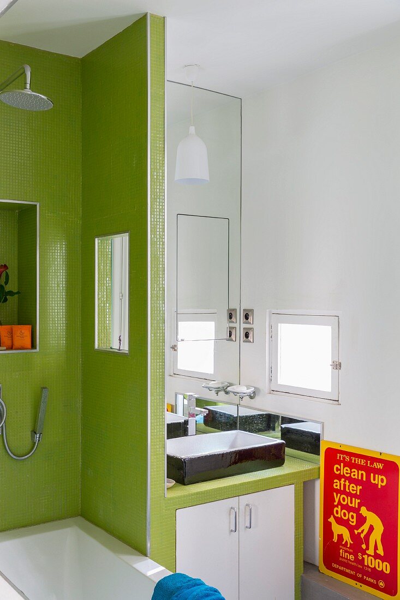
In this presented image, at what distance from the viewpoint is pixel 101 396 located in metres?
2.87

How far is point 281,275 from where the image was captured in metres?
3.25

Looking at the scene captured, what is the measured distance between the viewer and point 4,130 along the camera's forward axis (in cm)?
279

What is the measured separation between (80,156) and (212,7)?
1.02 metres

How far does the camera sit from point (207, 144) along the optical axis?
327cm

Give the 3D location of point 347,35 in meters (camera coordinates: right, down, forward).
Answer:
(0.68, -1.21, 2.69)

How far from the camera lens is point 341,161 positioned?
296cm

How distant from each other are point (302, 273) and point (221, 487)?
1.18 meters

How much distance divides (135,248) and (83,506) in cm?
137

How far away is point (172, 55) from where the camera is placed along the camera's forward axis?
2885 millimetres

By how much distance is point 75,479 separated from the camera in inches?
118

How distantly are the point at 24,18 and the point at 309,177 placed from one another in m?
1.57

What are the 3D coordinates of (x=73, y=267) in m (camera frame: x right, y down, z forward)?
(-0.65, -0.17, 3.02)

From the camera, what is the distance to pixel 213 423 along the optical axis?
334 centimetres

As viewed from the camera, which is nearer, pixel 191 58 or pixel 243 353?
pixel 191 58

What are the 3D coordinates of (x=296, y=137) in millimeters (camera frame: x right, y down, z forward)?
(524, -890, 3205)

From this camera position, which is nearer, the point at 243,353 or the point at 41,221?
the point at 41,221

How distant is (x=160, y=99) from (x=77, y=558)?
7.10 ft

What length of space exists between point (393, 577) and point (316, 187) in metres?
1.92

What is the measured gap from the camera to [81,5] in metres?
2.45
